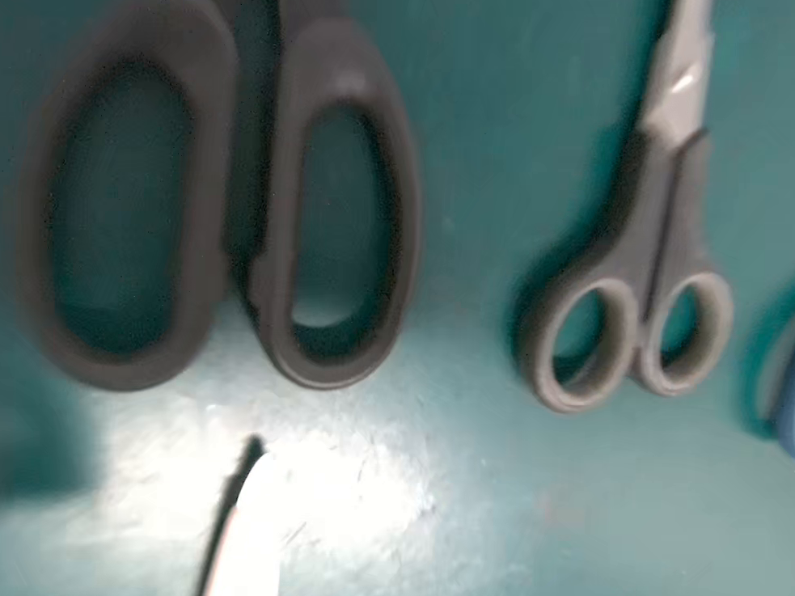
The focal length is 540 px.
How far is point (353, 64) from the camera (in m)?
0.096
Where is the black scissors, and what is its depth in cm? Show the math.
Position in the image: (170, 28)
Opposite edges: (42, 126), (408, 126)
Span in pixels = 408 - 42 = 366 px
True span ~ 6.4 cm
Depth = focal length * true span / span in pixels = 540 * 6.4 / 366 = 9.4 cm
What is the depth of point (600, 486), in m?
0.161
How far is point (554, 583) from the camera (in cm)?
16.8
